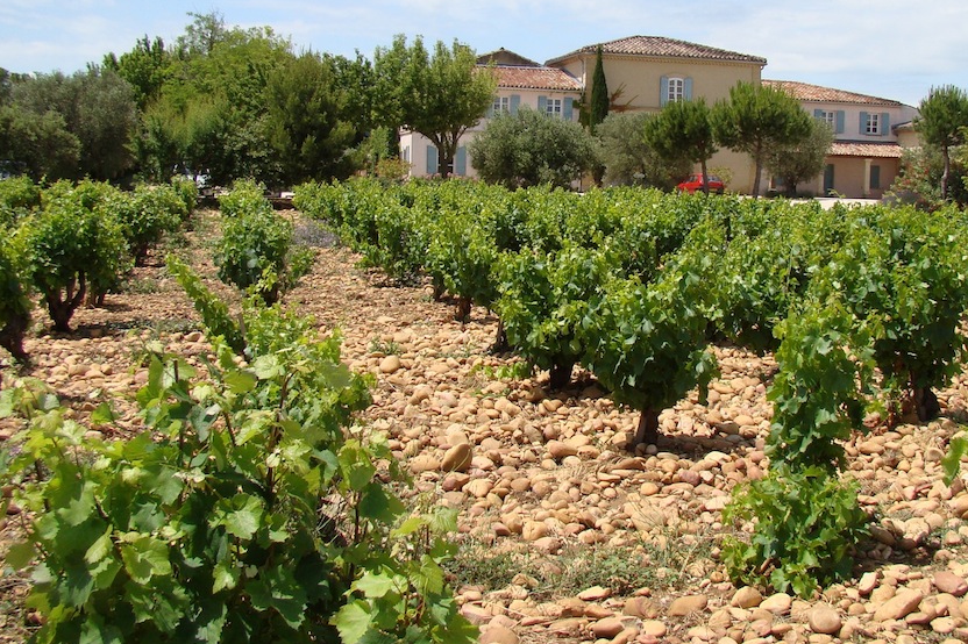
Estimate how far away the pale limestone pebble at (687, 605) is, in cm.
390.8
